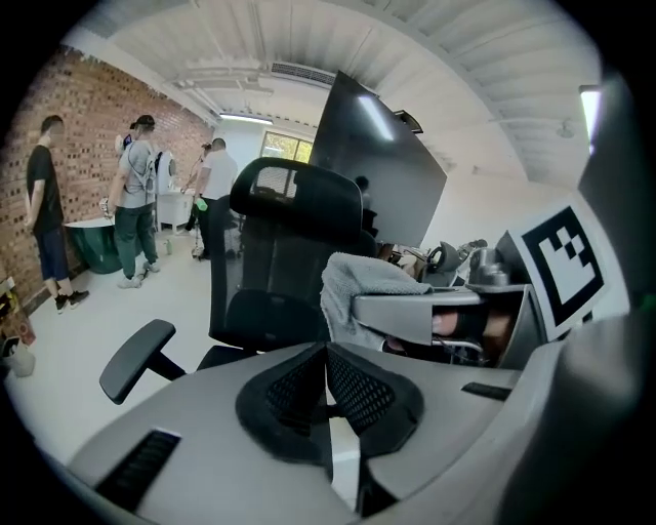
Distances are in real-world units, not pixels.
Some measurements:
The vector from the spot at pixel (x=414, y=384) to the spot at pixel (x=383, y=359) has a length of 2.7 centimeters.
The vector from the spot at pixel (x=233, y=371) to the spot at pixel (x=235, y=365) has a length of 0.6 centimeters.
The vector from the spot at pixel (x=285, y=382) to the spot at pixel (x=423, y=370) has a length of 6.6 centimeters.
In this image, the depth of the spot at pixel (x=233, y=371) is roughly 5.8 centimeters.
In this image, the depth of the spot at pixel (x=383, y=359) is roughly 7.6 centimeters.
